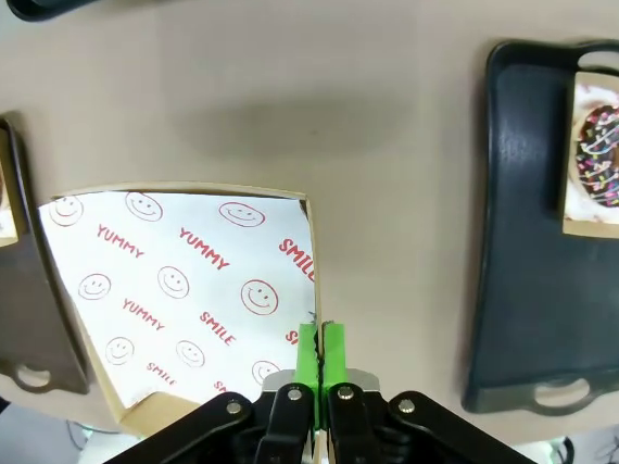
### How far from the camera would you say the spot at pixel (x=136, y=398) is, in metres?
Looks like 0.22 m.

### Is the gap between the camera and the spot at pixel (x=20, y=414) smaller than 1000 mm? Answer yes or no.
No.

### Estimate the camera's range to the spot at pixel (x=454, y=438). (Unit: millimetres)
The depth is 81 mm.

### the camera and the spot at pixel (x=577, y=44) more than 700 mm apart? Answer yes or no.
No.

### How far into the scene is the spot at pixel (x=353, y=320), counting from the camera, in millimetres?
Its depth is about 399 mm.

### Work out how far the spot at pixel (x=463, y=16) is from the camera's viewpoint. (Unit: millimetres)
That's 291 mm.

